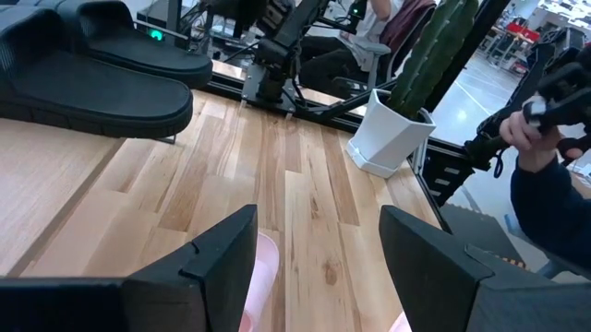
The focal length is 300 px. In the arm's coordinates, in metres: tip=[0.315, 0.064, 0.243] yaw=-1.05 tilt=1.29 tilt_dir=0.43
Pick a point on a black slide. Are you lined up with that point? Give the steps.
Black slide: pixel (68, 91)
Where the gripper would land if lowered vertically: below the image
Offset right in the image ≈ -0.189 m
Offset up in the image ≈ 0.161 m
Image right, in the arm's axes = (cos(yaw), sin(yaw)) = (cos(-1.05), sin(-1.05)) = (0.498, -0.867)
Image up, in the arm's axes = (-sin(yaw), cos(yaw)) = (0.867, 0.498)
Move = offset right × image right + offset up × image up = -0.189 × (0.498, -0.867) + 0.161 × (0.867, 0.498) = (0.045, 0.244) m
Goal = tip + move = (0.315, 0.064) + (0.045, 0.244) = (0.360, 0.308) m
Distance to move = √(0.045² + 0.244²) = 0.248 m
Lined up (within 0.02 m)? 0.248 ≥ 0.02, so no
